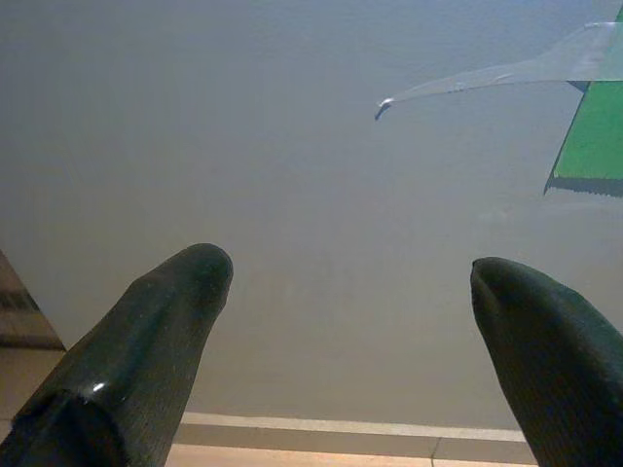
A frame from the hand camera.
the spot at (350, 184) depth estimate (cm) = 41.7
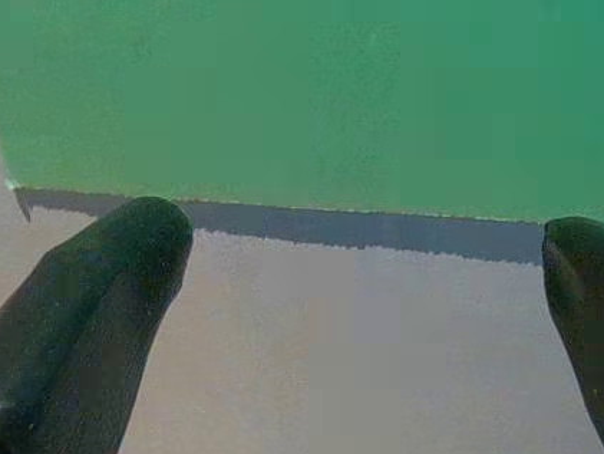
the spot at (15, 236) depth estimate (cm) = 24.9
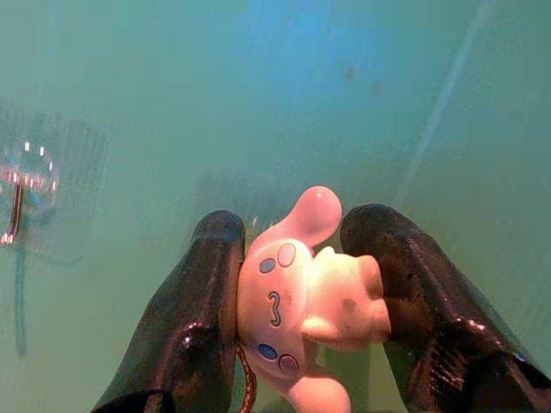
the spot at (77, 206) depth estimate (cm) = 12.7
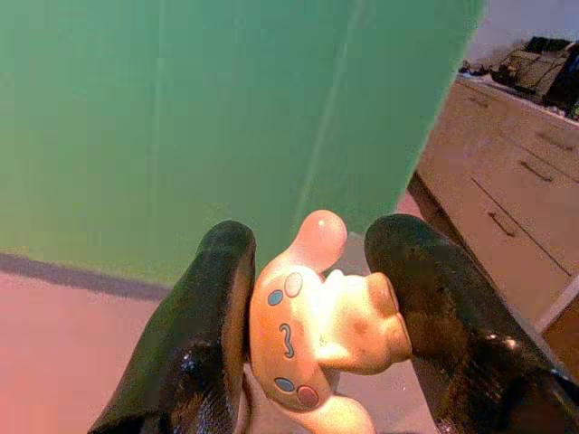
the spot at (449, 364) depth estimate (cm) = 6.3
